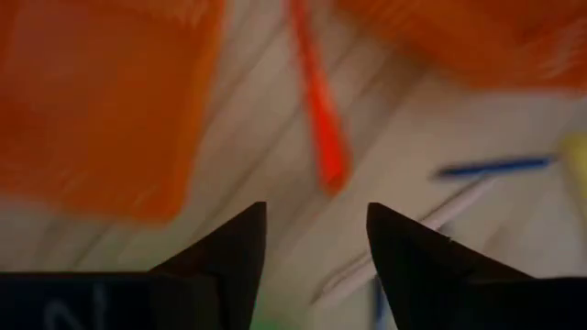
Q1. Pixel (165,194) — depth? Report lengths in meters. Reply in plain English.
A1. Seen from the camera, pixel (165,194) lies at a depth of 0.167 meters.

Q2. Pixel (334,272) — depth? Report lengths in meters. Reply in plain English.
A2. Seen from the camera, pixel (334,272) lies at a depth of 0.187 meters.

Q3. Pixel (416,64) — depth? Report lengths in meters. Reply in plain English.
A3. Seen from the camera, pixel (416,64) lies at a depth of 0.195 meters.

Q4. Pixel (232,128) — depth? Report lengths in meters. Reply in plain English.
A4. Seen from the camera, pixel (232,128) lies at a depth of 0.174 meters.

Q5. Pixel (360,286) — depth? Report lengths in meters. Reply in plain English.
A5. Seen from the camera, pixel (360,286) lies at a depth of 0.190 meters.

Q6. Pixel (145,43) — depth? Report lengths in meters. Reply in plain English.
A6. Seen from the camera, pixel (145,43) lies at a depth of 0.162 meters.

